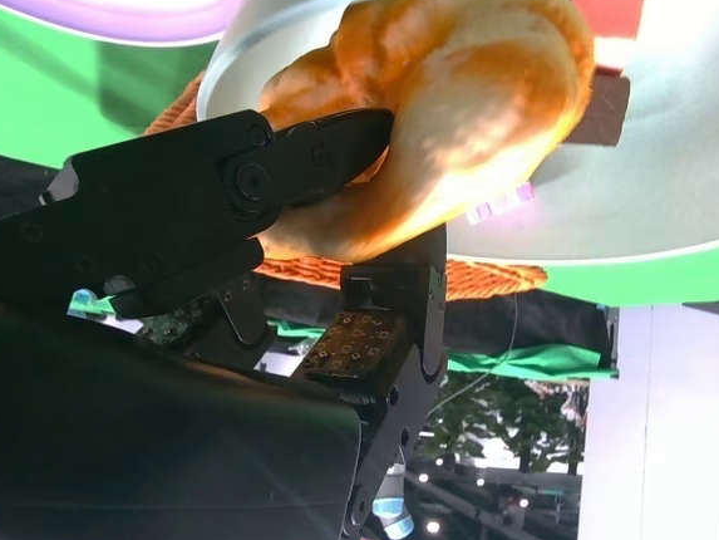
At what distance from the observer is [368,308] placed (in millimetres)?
119

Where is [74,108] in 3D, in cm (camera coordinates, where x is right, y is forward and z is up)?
(-21.1, 36.6, 12.0)

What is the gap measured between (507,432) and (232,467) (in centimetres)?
481.7

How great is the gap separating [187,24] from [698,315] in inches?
97.72

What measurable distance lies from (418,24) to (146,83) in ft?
0.921

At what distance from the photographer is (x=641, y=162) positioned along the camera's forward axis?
21.8 cm

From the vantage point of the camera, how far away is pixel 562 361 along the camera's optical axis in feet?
3.509

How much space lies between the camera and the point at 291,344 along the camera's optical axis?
3.707 feet

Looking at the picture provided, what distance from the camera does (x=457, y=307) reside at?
100.6 cm

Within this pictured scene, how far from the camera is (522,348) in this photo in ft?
3.415

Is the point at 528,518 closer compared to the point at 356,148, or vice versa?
the point at 356,148

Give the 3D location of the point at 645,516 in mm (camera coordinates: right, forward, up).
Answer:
(1305, 2153, -1127)

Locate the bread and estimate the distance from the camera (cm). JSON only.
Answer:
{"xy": [464, 107], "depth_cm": 8.8}

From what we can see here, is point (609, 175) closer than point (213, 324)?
No

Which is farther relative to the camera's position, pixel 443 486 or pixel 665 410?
pixel 443 486

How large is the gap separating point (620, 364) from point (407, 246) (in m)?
2.706

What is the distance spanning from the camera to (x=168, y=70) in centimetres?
30.3

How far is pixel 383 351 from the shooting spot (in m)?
0.104
